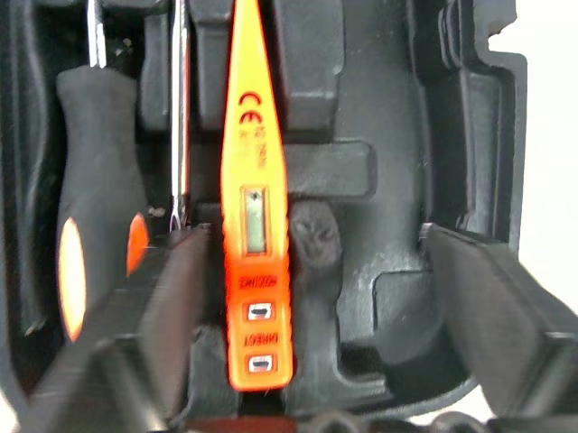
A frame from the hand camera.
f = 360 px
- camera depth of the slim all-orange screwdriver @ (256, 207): 9.4 cm
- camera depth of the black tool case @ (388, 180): 12.2 cm
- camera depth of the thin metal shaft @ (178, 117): 9.7 cm
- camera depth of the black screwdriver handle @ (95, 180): 9.1 cm
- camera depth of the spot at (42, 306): 9.4 cm
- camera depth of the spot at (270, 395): 10.4 cm
